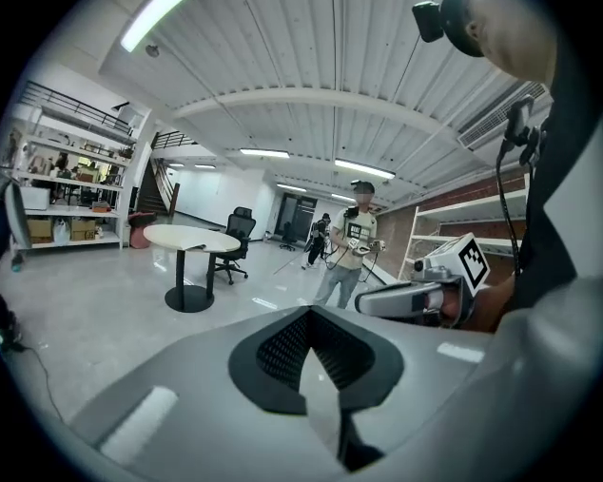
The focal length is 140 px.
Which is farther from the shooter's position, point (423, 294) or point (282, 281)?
point (282, 281)

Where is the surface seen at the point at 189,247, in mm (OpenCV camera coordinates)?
(-823, 52, 910)

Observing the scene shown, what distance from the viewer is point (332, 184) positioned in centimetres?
509.8

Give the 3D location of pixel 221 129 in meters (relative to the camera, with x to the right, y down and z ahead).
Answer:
(-1.922, -2.634, 2.641)

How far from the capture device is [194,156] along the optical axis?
13.565ft

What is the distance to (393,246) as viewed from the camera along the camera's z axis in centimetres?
409.1

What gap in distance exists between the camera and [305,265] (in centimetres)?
400.5

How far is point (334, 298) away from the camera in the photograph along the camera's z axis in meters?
2.426

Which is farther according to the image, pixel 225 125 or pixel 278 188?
pixel 278 188

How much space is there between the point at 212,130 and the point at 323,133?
2739mm

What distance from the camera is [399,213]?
4.096 meters

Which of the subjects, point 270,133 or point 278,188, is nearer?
point 270,133

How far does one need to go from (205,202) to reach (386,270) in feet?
23.791

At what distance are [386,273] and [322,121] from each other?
4326 mm

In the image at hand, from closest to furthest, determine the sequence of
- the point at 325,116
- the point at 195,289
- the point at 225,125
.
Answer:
the point at 195,289 → the point at 325,116 → the point at 225,125

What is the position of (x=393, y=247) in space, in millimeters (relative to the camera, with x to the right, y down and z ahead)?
(2894, 219, 4076)

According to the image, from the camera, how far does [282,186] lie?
17.752 feet

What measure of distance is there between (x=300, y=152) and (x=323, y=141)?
2.914 ft

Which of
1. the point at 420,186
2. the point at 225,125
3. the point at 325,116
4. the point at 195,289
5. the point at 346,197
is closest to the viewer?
the point at 195,289

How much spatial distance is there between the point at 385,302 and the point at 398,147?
2.975m

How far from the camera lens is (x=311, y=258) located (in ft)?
13.534

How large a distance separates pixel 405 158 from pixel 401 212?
7.440 feet

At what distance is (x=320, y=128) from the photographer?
2.171 metres
